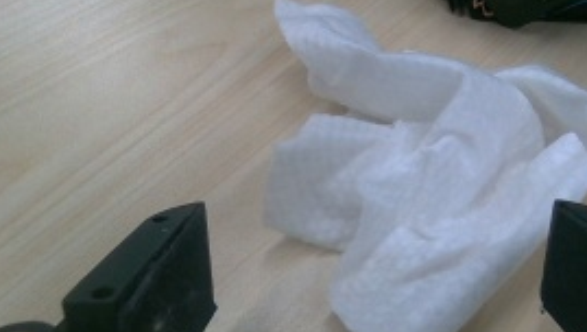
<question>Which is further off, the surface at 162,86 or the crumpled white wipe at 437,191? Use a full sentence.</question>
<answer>Comparing the surface at 162,86 with the crumpled white wipe at 437,191, the object at greater depth is the surface at 162,86.</answer>
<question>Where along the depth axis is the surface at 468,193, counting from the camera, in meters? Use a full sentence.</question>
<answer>Seen from the camera, the surface at 468,193 lies at a depth of 0.109 meters.</answer>
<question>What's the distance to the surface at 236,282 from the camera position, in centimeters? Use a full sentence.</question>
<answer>The distance between the lens and the surface at 236,282 is 12.9 centimeters.</answer>
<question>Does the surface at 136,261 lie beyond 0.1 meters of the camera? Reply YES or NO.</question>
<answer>NO.</answer>
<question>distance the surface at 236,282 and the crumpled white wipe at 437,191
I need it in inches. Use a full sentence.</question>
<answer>As the crow flies, the surface at 236,282 to the crumpled white wipe at 437,191 is 2.3 inches.</answer>
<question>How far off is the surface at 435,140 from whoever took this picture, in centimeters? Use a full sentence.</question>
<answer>Looking through the camera, the surface at 435,140 is about 11.2 centimeters away.</answer>
